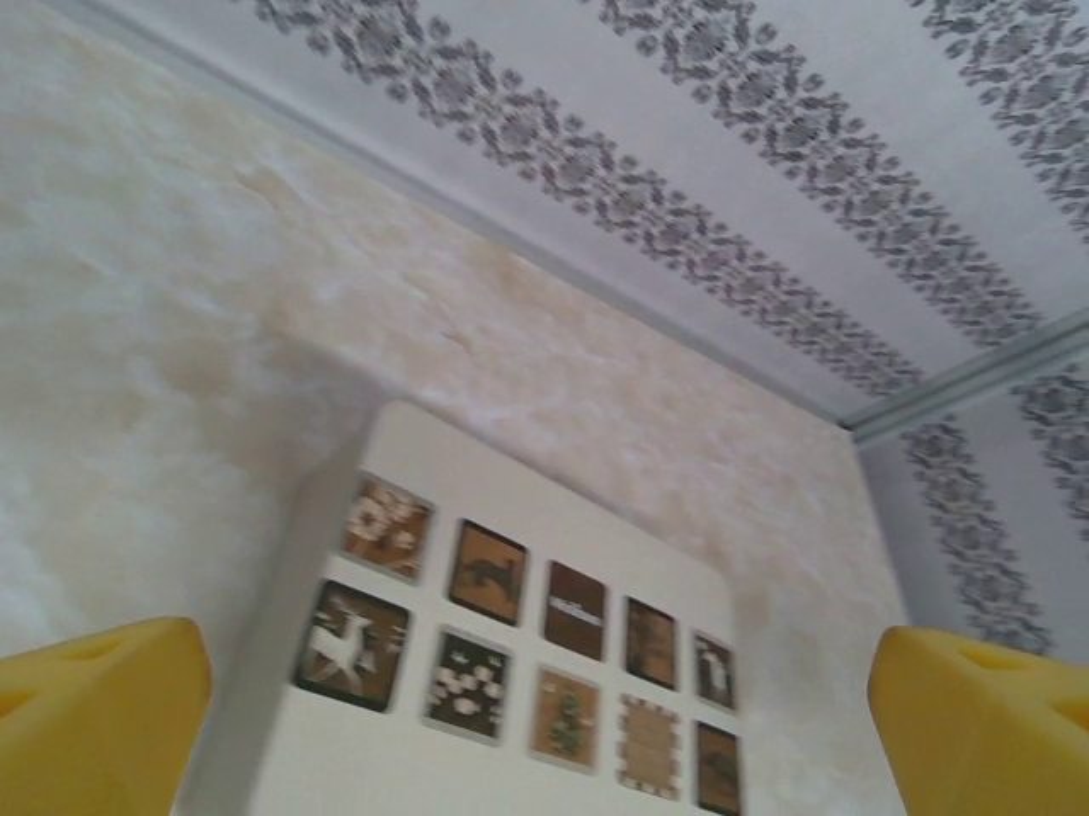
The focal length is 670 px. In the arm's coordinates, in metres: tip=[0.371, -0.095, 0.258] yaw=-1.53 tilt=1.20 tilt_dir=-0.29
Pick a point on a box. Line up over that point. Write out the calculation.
Box: pixel (513, 680)
Going straight down, the gripper lands at: (112, 799)
Error right in the image: about 0.117 m
Error up in the image: about 0.045 m
Image right, in the arm's axes = (cos(yaw), sin(yaw)) = (cos(-1.53), sin(-1.53)) = (0.041, -0.999)
Image up, in the arm's axes = (-sin(yaw), cos(yaw)) = (0.999, 0.041)
Move = error right * image right + error up * image up = 0.117 * (0.041, -0.999) + 0.045 * (0.999, 0.041) = (0.050, -0.115) m
Goal = tip + move = (0.371, -0.095) + (0.050, -0.115) = (0.421, -0.210) m
Length of the move = sqrt(0.050^2 + (-0.115)^2) = 0.125 m
Lined up before moving (within 0.02 m)? 0.125 >= 0.02, so no
